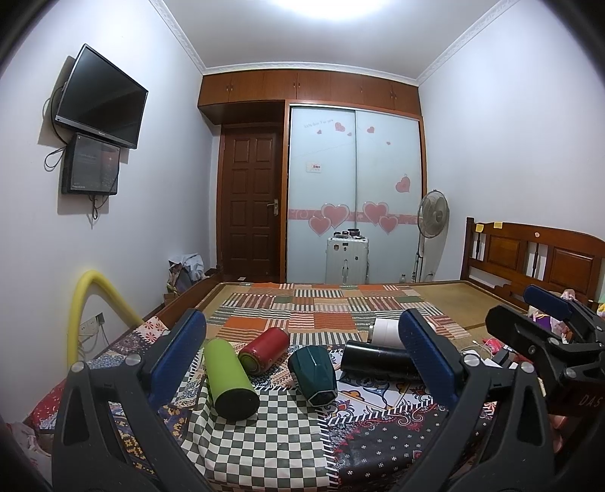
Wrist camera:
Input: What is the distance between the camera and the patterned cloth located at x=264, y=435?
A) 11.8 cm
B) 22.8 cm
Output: B
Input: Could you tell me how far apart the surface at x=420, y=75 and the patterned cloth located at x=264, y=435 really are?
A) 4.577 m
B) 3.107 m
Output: B
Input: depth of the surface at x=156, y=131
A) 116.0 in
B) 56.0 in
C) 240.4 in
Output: B
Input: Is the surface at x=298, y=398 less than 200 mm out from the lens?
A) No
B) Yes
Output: A
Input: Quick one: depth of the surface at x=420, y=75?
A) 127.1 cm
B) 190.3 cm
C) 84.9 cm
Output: B
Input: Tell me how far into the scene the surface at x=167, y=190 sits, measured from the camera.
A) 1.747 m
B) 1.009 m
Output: A
